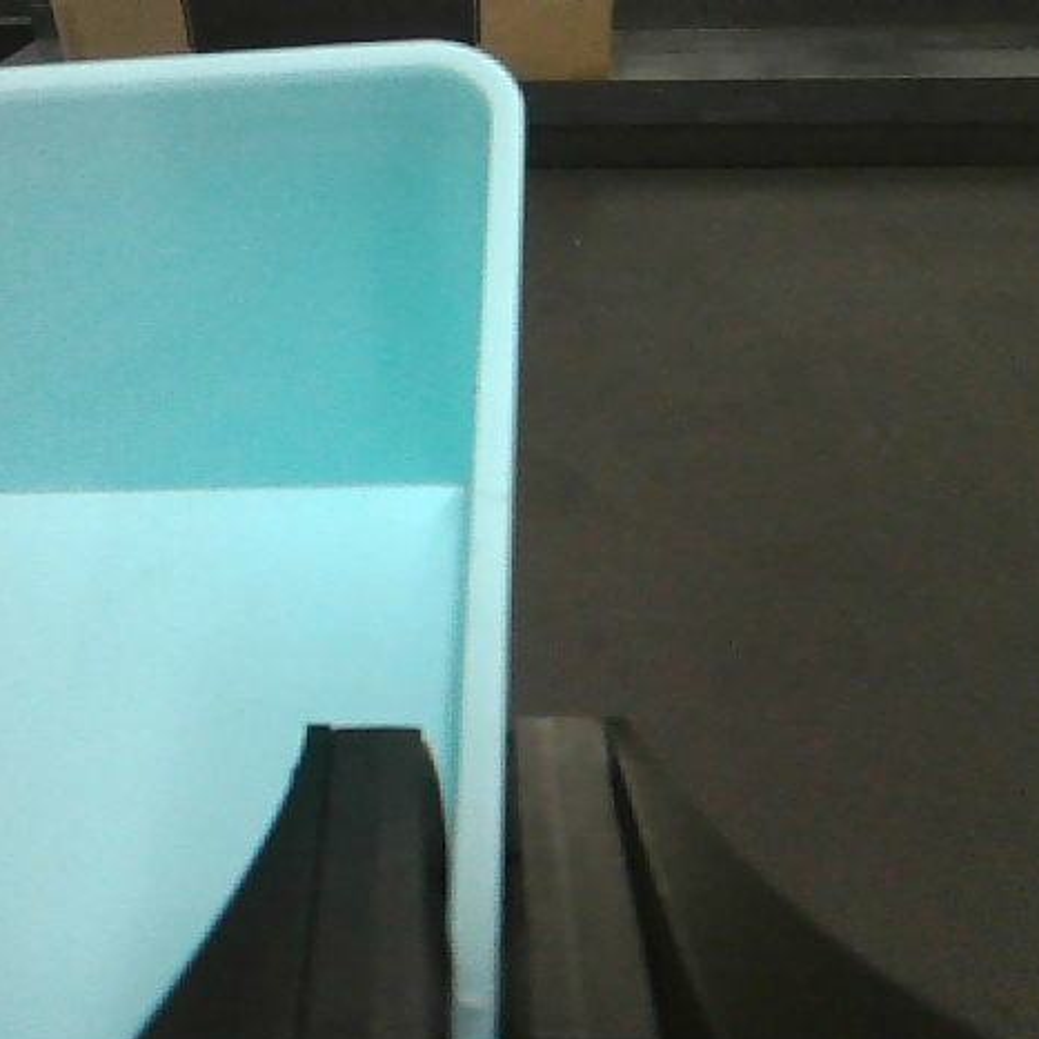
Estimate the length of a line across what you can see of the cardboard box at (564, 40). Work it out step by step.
Actual size ≈ 10.6 cm
Edge pixels: (481, 40), (610, 40)
Size in pixels = 610 − 481 = 129 px
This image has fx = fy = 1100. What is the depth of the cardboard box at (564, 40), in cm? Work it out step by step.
Depth = focal length × actual size ÷ size in pixels = 1100 × 10.6 ÷ 129 = 90.4 cm
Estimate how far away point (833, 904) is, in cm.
47.7
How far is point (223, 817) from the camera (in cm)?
22.0
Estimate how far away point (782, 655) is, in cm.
57.3
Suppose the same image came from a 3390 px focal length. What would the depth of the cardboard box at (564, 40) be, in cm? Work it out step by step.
Depth = focal length × actual size ÷ size in pixels = 3390 × 10.6 ÷ 129 = 278.6 cm
